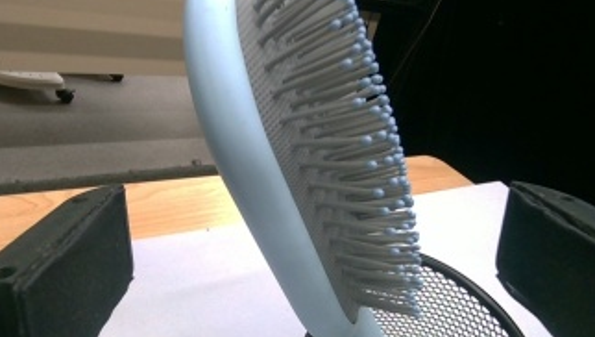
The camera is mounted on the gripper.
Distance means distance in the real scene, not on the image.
| straight-line distance pixel [468, 99] to pixel [518, 130] | 0.20 m. |
| straight-line distance pixel [56, 163] to the pale blue hairbrush near [250, 139] | 1.45 m. |
| straight-line distance pixel [461, 312] to pixel [161, 134] | 1.58 m. |
| straight-line distance pixel [494, 106] to pixel [488, 45] | 0.19 m. |
| depth reading for the pale blue hairbrush near [250, 139] | 0.08 m. |
